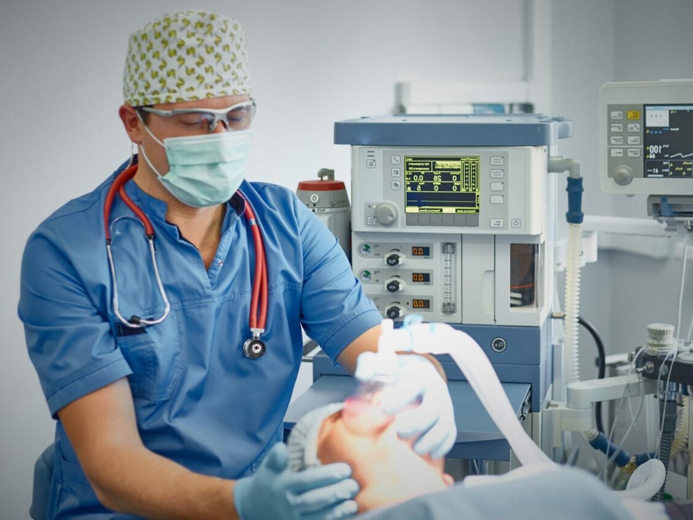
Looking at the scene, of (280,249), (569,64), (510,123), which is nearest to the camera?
(280,249)

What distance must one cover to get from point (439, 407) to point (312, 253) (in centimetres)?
54

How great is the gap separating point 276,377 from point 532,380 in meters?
0.81

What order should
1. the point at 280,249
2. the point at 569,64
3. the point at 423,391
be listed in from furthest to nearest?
the point at 569,64, the point at 280,249, the point at 423,391

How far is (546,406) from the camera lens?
235 centimetres

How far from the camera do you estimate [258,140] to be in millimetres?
3133

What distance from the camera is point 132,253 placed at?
1610 mm

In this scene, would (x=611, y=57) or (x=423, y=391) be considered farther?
(x=611, y=57)

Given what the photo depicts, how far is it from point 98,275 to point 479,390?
2.21 ft

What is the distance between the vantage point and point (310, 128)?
334 centimetres

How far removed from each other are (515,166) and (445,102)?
1472 millimetres

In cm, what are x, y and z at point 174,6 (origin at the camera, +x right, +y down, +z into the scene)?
(-53, -78, 279)

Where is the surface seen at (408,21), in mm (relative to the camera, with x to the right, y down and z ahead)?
(248, -956, 3621)

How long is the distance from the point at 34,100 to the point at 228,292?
0.98 meters

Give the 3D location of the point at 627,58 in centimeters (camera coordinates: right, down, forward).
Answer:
(116, -83, 373)

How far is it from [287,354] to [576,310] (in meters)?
0.96

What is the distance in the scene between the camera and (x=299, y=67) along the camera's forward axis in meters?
3.27

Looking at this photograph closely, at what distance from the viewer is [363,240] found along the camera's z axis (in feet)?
7.64

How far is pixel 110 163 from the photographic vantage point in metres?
2.54

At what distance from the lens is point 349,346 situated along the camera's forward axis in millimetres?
1753

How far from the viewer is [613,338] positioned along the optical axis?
3928 millimetres

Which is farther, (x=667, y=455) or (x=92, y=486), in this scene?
(x=667, y=455)

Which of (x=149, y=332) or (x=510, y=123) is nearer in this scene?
(x=149, y=332)
